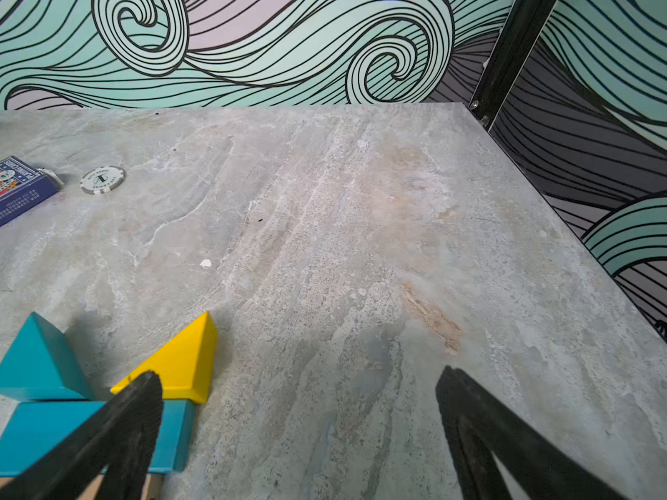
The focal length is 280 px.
how far ahead of the gripper tips is the teal wedge seen at (36, 363) along its axis
Answer:
4.0 centimeters.
Would the gripper still be short of the yellow wedge seen at (181, 368) after advancing 1.8 centimeters in the direction it points?
Answer:
Yes.
How far is the fingertip position from the teal cuboid seen at (34, 432)?
Answer:
13.4 centimeters.
aim check on the yellow wedge seen at (181, 368), tolerance 4 centimeters
Answer:
No.
how far left or right do the fingers have to go to be in line with the teal wedge seen at (36, 363)
Answer:
13.3 centimeters left.
